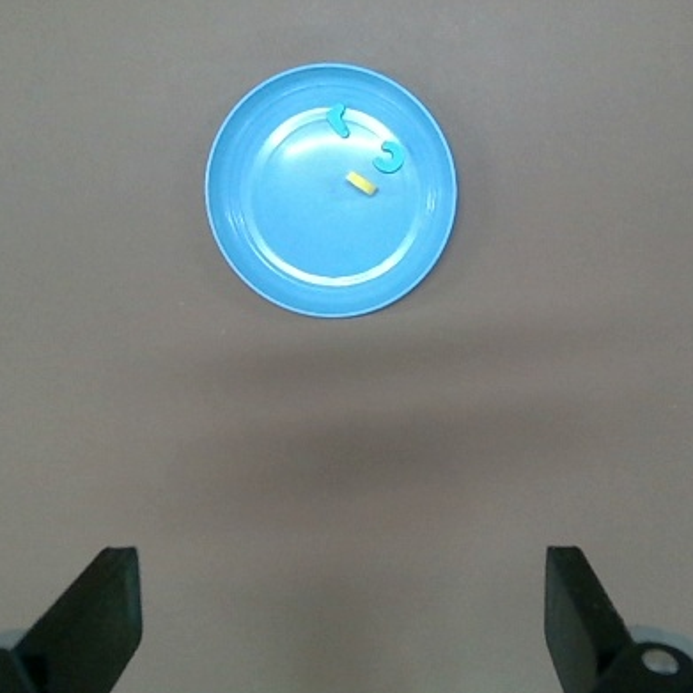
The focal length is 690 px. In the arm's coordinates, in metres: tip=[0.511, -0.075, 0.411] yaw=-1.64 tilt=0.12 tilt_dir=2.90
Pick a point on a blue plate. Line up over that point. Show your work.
Blue plate: at (330, 171)
Where the gripper would land: (385, 276)
Error right in the picture ≈ -0.043 m
Error up in the picture ≈ 0.085 m
Picture right, in the arm's axes = (cos(yaw), sin(yaw)) = (cos(-1.64), sin(-1.64)) = (-0.069, -0.998)
Picture up, in the arm's axes = (-sin(yaw), cos(yaw)) = (0.998, -0.069)
Move = error right × picture right + error up × picture up = -0.043 × (-0.069, -0.998) + 0.085 × (0.998, -0.069) = (0.088, 0.037) m
Target = tip + move = (0.511, -0.075) + (0.088, 0.037) = (0.599, -0.038) m
Distance to move = √(0.088² + 0.037²) = 0.095 m
Lined up to begin with (within 0.02 m)? 0.095 ≥ 0.02, so no
